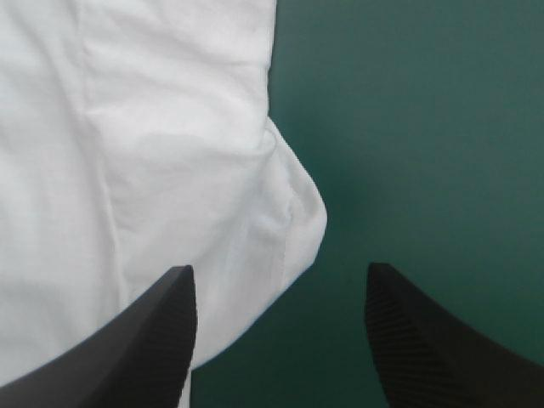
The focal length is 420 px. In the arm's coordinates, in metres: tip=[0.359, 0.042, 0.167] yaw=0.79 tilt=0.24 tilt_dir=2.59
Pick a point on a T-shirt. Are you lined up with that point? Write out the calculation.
T-shirt: pixel (127, 127)
Where the gripper would land: (282, 230)
Offset right in the image ≈ -0.070 m
Offset up in the image ≈ 0.047 m
Image right, in the arm's axes = (cos(yaw), sin(yaw)) = (cos(0.79), sin(0.79)) = (0.704, 0.710)
Image up, in the arm's axes = (-sin(yaw), cos(yaw)) = (-0.710, 0.704)
Move = offset right × image right + offset up × image up = -0.070 × (0.704, 0.710) + 0.047 × (-0.710, 0.704) = (-0.083, -0.017) m
New position = tip + move = (0.359, 0.042) + (-0.083, -0.017) = (0.276, 0.025) m
Length of the move = √((-0.083)² + (-0.017)²) = 0.085 m
Lined up (within 0.02 m)? 0.085 ≥ 0.02, so no
